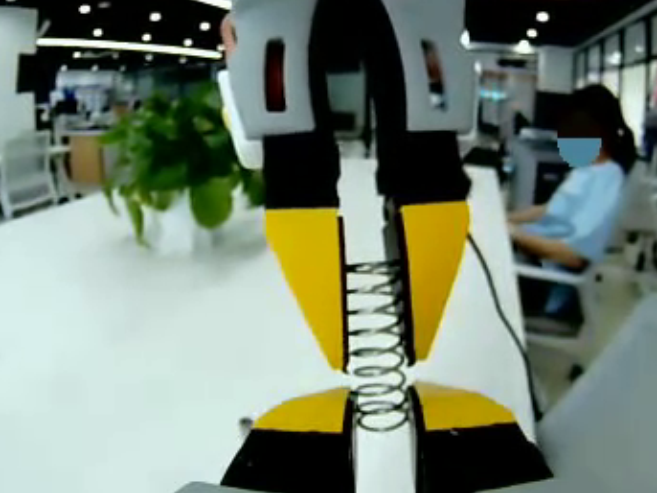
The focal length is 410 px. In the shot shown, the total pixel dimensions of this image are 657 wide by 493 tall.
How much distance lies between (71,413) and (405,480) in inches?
12.11

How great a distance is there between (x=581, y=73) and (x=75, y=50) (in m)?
7.806

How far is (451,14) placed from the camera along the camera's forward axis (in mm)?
119

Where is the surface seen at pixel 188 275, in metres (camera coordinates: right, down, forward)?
(-0.226, 0.050, 0.632)

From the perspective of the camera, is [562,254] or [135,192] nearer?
[135,192]

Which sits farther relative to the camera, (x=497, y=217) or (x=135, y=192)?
(x=497, y=217)

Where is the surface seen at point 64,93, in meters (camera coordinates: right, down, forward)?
(-4.016, -2.090, 4.803)

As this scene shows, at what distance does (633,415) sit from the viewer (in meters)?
0.210

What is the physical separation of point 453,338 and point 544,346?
81.6 centimetres

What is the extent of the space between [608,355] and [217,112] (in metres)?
0.623

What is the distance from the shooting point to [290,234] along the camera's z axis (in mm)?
111

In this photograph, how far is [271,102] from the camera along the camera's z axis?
0.116 meters

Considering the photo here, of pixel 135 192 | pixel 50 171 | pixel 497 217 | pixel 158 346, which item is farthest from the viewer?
pixel 50 171

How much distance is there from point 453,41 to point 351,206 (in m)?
0.918

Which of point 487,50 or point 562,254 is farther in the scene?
point 487,50

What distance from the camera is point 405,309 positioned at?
117 mm

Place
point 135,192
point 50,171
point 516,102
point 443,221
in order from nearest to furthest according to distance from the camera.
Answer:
point 443,221
point 135,192
point 50,171
point 516,102

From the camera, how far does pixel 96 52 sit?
4.940m

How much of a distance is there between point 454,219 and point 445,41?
61 mm

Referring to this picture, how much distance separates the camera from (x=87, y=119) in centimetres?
509.6

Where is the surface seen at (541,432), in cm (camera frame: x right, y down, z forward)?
(18.5, 17.5, 30.5)

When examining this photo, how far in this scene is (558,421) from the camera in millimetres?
290

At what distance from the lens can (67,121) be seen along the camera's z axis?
4865mm
